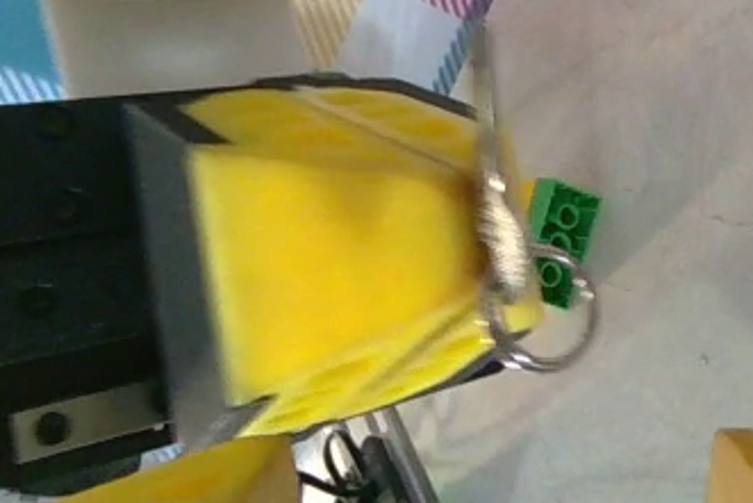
Prompt: If the left half of the photo were blacked out, could you still see the key at (492, 190)?
Response: yes

Prompt: Should a stitched panorama frame go on the left or right edge to reveal more space on the side of the gripper opposite the green brick at (567, 215)?
Response: left

Prompt: Lowering the maximum range of a depth filter until one of the green brick at (567, 215) or the key at (492, 190) is dropped, which goes first?
Response: the green brick

Prompt: To get the green brick at (567, 215) farther from the gripper, should someone slide it left or right in the camera image?
Response: right

